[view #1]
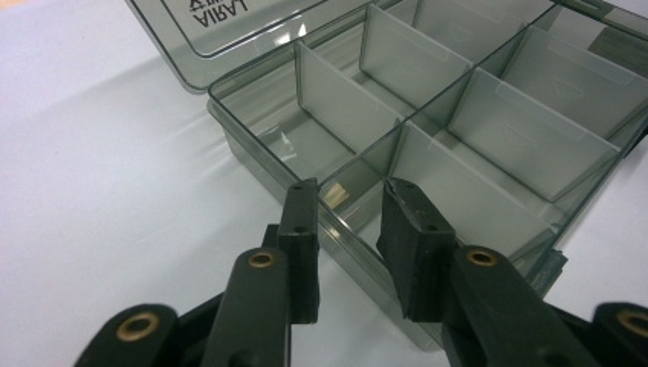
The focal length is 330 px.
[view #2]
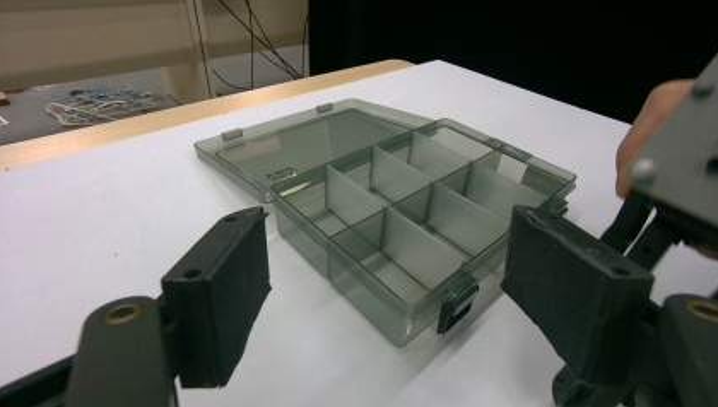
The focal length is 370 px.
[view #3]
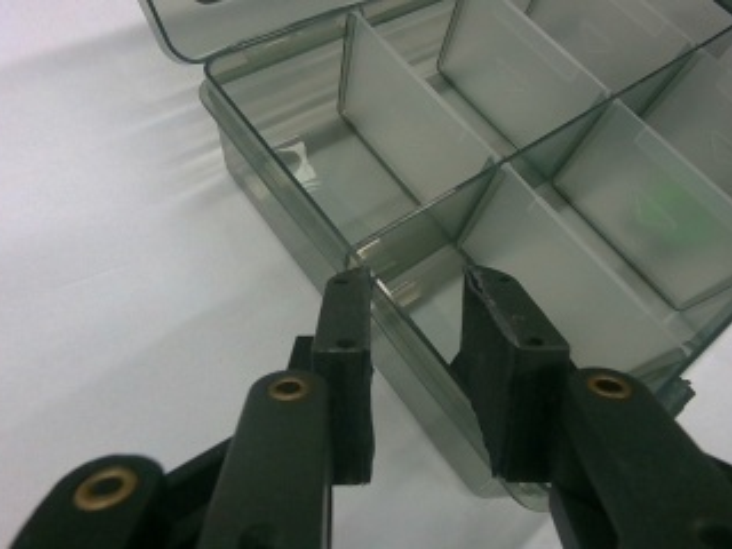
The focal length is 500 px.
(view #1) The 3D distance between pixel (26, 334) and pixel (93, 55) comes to 164 mm.
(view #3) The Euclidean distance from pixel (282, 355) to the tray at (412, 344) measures 56 mm.
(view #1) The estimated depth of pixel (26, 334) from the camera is 120 mm.
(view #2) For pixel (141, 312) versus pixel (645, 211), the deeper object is pixel (645, 211).
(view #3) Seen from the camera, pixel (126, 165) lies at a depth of 158 mm.
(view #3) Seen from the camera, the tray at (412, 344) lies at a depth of 91 mm.
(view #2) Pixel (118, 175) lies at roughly 314 mm from the camera.
